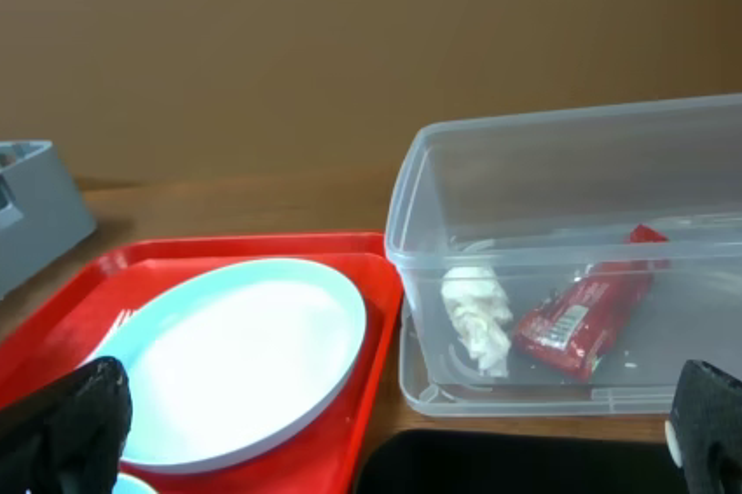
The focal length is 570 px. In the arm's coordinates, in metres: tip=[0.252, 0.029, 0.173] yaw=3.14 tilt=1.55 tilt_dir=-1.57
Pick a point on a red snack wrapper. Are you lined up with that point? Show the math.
Red snack wrapper: at (568, 330)
Where the gripper would land if it went straight down: below the picture
Error right in the picture ≈ 0.065 m
Error up in the picture ≈ 0.156 m
Picture right, in the arm's axes = (cos(yaw), sin(yaw)) = (cos(3.14), sin(3.14)) = (-1.000, 0.002)
Picture up, in the arm's axes = (-sin(yaw), cos(yaw)) = (-0.002, -1.000)
Move = error right × picture right + error up × picture up = 0.065 × (-1.000, 0.002) + 0.156 × (-0.002, -1.000) = (-0.065, -0.156) m
New position = tip + move = (0.252, 0.029) + (-0.065, -0.156) = (0.187, -0.127) m
Length of the move = √((-0.065)² + (-0.156)²) = 0.169 m
Lined up (within 0.02 m)? 0.169 ≥ 0.02, so no
